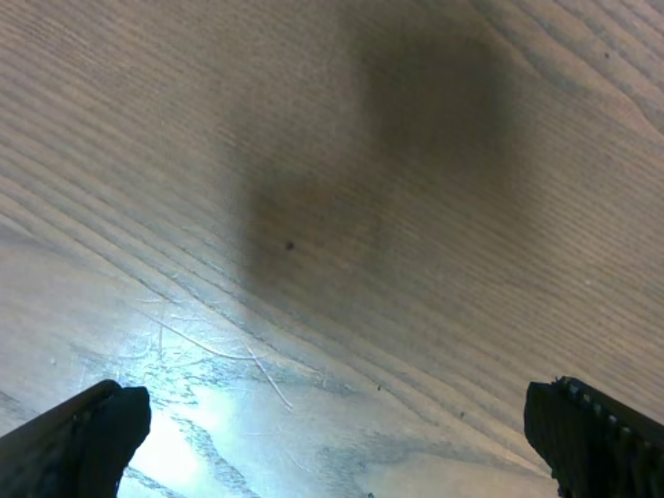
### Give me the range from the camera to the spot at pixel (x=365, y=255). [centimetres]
Roughly 21.1 cm.

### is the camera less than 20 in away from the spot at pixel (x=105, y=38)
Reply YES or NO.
YES.

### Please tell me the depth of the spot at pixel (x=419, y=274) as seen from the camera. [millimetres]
Roughly 214 mm.

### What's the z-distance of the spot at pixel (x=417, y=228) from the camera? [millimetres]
Roughly 213 mm.

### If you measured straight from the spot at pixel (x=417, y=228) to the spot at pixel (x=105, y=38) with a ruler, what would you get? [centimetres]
Roughly 16.4 cm.

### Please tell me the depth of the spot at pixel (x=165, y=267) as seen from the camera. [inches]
Roughly 7.9 in.

